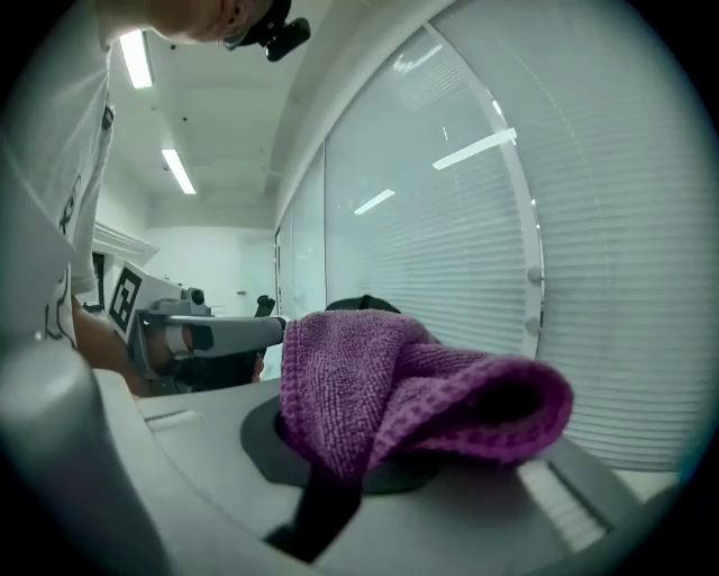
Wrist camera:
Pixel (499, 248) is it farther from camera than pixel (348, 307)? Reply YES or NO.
NO

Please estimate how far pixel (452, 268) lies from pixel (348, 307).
379 mm

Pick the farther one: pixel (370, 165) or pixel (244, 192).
Pixel (244, 192)

